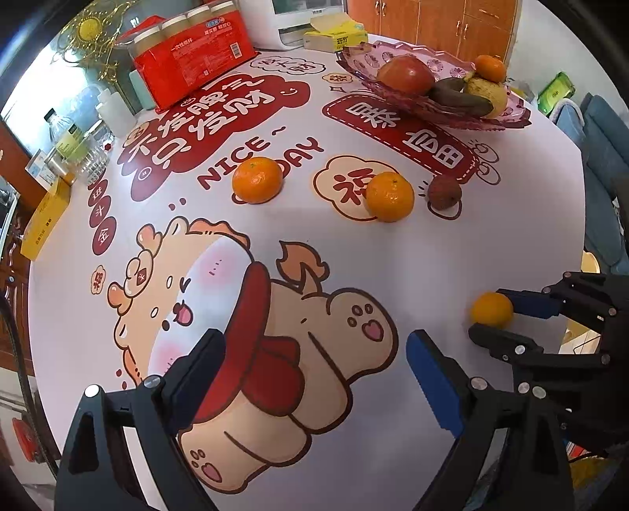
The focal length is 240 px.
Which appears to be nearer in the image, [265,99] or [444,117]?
[444,117]

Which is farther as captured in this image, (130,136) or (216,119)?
(130,136)

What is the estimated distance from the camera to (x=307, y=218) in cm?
20.5

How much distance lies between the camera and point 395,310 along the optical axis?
0.167m

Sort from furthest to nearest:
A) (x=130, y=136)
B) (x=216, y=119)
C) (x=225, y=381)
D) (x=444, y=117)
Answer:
(x=130, y=136) → (x=216, y=119) → (x=444, y=117) → (x=225, y=381)

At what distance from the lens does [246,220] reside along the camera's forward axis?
0.210 meters

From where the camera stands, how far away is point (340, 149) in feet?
0.778

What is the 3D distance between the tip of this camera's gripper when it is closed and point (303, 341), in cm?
3.9

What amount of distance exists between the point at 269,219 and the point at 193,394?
161 mm

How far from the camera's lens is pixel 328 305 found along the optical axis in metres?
0.173

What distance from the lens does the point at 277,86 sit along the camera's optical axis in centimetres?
32.3

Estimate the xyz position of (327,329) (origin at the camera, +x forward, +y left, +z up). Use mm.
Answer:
(166, -10, -44)

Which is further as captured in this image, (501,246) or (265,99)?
(265,99)

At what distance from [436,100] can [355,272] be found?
20.9 centimetres

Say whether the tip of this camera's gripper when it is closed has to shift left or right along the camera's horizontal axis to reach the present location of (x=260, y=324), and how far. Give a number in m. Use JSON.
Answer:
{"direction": "left", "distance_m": 0.038}

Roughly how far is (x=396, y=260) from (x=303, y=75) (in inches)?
15.04

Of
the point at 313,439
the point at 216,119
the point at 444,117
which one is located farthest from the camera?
the point at 216,119

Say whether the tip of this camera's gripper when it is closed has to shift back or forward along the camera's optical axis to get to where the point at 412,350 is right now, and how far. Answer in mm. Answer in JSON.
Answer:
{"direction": "back", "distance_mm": 25}

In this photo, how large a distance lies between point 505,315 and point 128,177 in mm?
478

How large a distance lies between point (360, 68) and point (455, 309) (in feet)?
1.077

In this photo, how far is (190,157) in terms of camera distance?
26.3 centimetres

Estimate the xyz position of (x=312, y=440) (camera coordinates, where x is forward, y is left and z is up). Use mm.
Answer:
(136, 0, -120)

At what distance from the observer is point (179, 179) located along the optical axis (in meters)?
0.249

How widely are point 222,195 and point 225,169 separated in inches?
1.57

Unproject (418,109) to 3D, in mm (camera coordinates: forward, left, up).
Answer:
(191, -107, 160)

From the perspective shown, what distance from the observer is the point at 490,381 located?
0.442 feet

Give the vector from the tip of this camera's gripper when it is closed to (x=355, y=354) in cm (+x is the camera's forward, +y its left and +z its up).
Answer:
(2.7, -2.9, -2.6)
